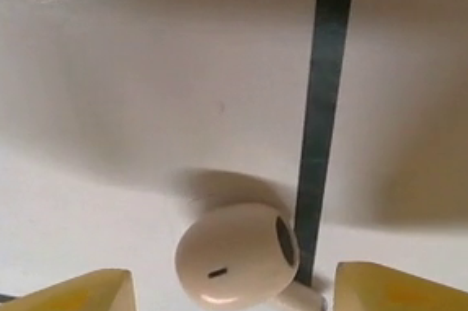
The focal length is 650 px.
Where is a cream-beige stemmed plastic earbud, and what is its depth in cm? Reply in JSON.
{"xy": [238, 258], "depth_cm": 9.3}
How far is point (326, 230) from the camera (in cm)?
10.2
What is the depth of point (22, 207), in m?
0.113
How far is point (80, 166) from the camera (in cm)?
10.3
